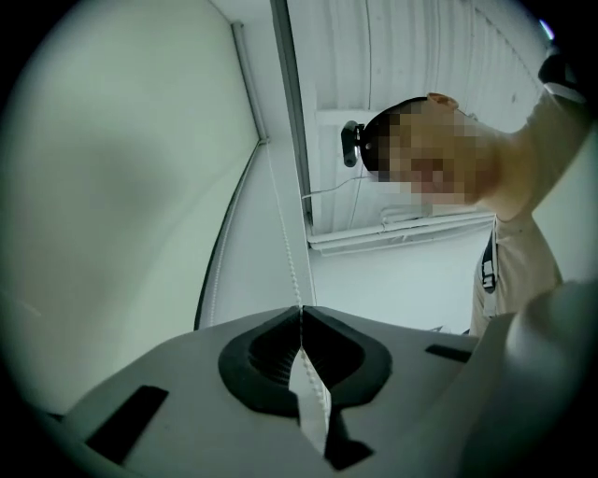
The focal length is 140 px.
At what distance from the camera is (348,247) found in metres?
2.025

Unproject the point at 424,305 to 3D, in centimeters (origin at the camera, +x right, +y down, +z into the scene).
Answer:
(171.6, 92.8, 147.1)

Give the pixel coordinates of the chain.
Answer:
[285,244]

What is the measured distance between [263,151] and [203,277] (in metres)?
0.751

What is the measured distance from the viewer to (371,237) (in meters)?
1.748

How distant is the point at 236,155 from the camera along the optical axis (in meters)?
0.495

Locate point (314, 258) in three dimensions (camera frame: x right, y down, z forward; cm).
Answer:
(20.8, 28.7, 205.9)

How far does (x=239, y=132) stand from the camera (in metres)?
0.517

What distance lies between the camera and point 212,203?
1.111 feet

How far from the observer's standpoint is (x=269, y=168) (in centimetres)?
57.9

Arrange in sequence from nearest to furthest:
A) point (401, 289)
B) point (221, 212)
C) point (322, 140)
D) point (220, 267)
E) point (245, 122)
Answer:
point (220, 267)
point (221, 212)
point (245, 122)
point (322, 140)
point (401, 289)

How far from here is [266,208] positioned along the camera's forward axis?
415 millimetres

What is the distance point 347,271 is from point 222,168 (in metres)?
1.881

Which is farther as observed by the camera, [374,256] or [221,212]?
[374,256]

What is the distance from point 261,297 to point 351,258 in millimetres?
1942

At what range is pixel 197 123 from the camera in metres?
0.254

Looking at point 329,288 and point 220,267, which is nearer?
point 220,267

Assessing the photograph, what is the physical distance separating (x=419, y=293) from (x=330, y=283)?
51.60 inches
